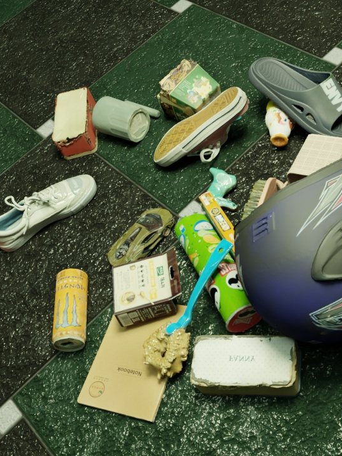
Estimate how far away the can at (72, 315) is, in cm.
106.3
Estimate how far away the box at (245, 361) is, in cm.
92.0
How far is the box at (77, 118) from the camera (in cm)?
134.6
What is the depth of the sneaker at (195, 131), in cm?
121.1
